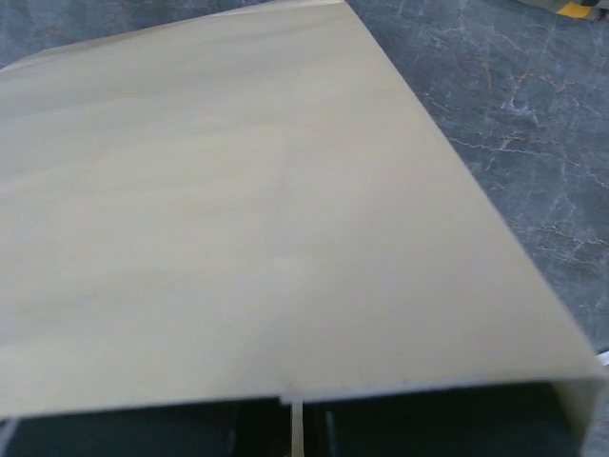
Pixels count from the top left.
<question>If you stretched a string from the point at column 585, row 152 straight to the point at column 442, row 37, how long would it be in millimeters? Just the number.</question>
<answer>150</answer>
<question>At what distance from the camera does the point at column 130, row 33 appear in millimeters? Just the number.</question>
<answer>280</answer>
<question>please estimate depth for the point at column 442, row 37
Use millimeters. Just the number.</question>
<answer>278</answer>
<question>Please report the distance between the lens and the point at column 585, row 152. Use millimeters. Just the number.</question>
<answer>298</answer>
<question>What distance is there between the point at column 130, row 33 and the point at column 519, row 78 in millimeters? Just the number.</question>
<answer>299</answer>
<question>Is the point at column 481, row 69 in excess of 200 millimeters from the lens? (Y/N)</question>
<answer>Y</answer>
